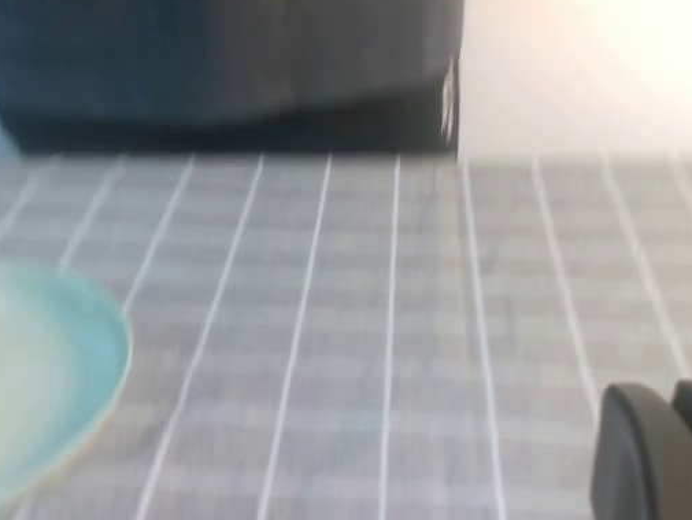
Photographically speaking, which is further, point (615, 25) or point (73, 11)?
point (615, 25)

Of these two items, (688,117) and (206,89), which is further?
(688,117)

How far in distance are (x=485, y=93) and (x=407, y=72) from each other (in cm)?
11.0

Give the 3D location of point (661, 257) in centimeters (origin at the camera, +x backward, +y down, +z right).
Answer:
(-50.6, -0.2, 19.1)

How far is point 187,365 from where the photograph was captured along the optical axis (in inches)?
16.45

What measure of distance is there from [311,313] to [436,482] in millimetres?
133

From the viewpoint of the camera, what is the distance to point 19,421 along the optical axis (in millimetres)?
382

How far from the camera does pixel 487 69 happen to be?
701mm

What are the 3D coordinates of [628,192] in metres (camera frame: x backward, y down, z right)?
(-0.577, -0.046, 0.195)

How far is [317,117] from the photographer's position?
631mm

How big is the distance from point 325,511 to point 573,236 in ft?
0.878

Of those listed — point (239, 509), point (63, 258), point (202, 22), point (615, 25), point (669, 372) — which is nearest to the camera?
point (239, 509)

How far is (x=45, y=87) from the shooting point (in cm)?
61.6

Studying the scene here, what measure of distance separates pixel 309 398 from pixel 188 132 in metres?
0.287

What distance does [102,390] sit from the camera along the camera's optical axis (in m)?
0.398

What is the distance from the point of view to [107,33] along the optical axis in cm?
58.4

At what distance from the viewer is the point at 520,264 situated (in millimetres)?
499

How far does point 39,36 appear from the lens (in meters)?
0.595

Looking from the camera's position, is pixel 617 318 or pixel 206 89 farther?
pixel 206 89

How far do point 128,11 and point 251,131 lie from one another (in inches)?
4.53

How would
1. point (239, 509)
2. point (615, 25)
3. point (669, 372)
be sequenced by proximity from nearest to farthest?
point (239, 509) → point (669, 372) → point (615, 25)

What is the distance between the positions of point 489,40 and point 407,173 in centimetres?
16.6

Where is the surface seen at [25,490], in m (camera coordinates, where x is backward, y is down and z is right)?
(-0.350, 0.097, -0.135)
